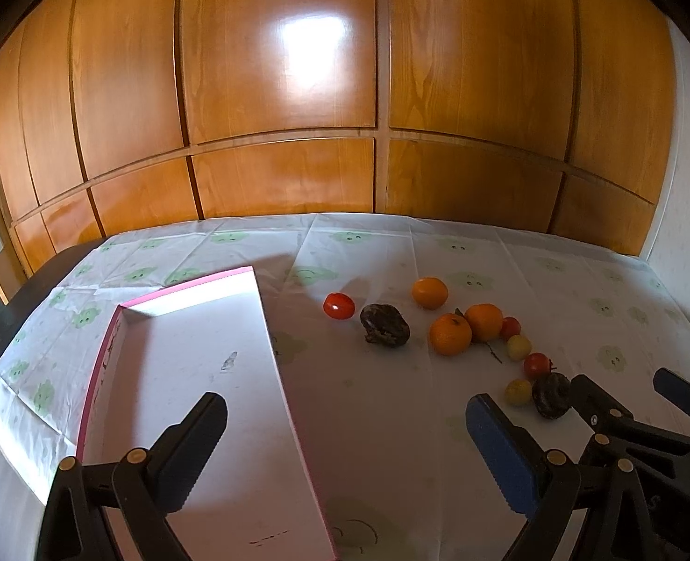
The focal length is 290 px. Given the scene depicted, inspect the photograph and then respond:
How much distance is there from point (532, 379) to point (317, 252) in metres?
0.31

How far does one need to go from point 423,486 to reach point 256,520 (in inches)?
4.37

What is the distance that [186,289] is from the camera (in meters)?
0.29

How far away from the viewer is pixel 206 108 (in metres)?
0.43

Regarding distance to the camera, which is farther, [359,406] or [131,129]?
[131,129]

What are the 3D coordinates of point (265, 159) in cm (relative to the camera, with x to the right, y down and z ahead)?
(-14.7, -22.7, 48.7)

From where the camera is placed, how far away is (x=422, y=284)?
11.71 inches

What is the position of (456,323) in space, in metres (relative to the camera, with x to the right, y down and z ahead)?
(0.098, 0.037, 0.236)

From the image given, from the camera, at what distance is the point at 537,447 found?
60 mm

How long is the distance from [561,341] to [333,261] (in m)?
0.30

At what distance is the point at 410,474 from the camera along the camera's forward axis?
0.16 meters

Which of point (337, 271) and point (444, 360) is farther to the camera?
point (337, 271)

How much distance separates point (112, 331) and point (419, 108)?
0.54 metres

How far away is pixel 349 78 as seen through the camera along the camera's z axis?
0.39m

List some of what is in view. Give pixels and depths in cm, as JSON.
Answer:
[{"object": "pink-edged tray", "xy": [199, 358], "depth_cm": 23.8}]

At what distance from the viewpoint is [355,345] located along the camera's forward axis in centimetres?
25.7

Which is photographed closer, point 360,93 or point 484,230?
point 360,93

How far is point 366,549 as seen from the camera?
0.11 m
